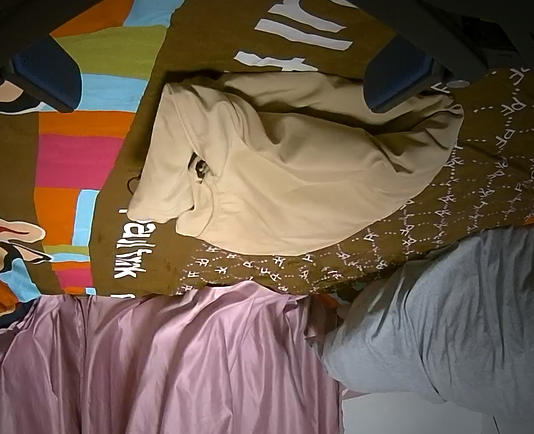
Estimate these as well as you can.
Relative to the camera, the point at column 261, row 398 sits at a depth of 132.6 centimeters.
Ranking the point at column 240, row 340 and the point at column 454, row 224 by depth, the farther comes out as the point at column 240, row 340.
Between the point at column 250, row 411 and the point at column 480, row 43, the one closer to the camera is the point at column 480, row 43.
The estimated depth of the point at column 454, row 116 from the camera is 35.8 centimeters.
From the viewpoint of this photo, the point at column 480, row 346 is 88.9 centimeters away.
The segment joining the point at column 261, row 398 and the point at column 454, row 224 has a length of 86.3 centimeters.
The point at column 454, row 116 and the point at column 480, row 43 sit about 31.2 centimeters from each other.
